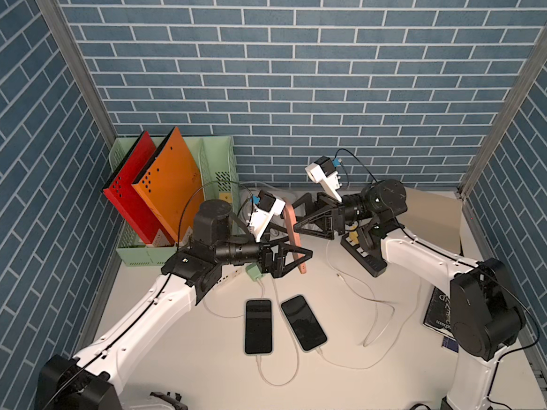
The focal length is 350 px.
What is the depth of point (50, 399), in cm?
39.3
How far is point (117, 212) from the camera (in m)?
0.865
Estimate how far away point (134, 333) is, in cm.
46.4
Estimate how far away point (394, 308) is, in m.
0.866
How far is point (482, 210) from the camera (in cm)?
118.4
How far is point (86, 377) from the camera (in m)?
0.432
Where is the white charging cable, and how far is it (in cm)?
(373, 325), 92.1 cm
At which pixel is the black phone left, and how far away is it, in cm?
(258, 312), 93.7 cm
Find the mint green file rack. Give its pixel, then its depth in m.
(122, 147), 1.003 m
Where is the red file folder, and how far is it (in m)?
(121, 189), 0.836 m
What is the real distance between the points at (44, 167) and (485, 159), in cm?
128.3
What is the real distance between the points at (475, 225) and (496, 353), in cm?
76.9
